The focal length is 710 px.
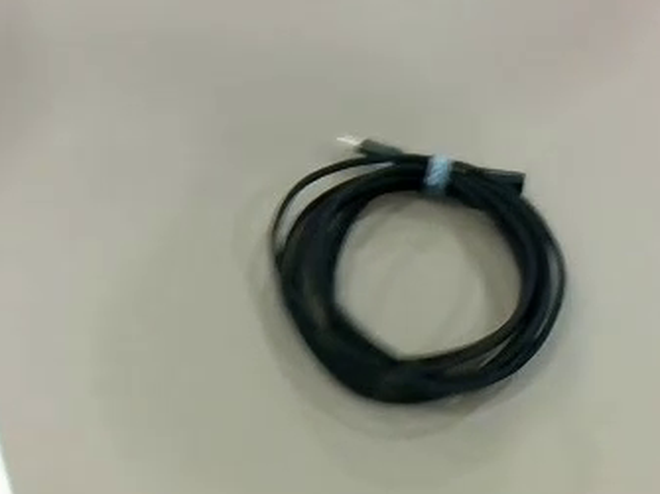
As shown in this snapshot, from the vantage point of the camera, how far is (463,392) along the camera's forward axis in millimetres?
332

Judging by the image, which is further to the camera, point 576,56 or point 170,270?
point 576,56

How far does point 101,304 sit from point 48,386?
0.164 feet

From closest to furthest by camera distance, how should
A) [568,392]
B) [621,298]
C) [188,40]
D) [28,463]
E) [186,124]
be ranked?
[28,463]
[568,392]
[621,298]
[186,124]
[188,40]

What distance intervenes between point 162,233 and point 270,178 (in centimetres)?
6.6

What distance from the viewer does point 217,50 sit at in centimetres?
43.4

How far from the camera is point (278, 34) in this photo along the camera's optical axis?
0.442 meters

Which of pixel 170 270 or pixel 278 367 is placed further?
pixel 170 270

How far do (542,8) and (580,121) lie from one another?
103 millimetres

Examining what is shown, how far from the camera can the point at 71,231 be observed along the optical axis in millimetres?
371

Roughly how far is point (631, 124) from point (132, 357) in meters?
0.324

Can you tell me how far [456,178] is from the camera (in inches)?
14.52

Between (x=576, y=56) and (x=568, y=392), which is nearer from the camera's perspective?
(x=568, y=392)

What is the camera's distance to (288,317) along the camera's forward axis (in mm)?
336

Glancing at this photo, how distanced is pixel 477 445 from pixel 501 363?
0.134 ft

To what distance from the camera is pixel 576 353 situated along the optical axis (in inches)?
13.50

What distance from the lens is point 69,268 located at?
0.360 m

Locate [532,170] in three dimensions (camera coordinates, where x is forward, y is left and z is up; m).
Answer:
(0.396, -0.115, 0.046)

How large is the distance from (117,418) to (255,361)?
0.072 m

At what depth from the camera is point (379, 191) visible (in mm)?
374

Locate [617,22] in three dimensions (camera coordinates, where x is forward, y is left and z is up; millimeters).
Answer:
(464, -200, 166)

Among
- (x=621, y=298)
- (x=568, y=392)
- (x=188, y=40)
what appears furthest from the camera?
(x=188, y=40)

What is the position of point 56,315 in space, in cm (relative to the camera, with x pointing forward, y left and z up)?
(34.7, 14.1, -3.2)
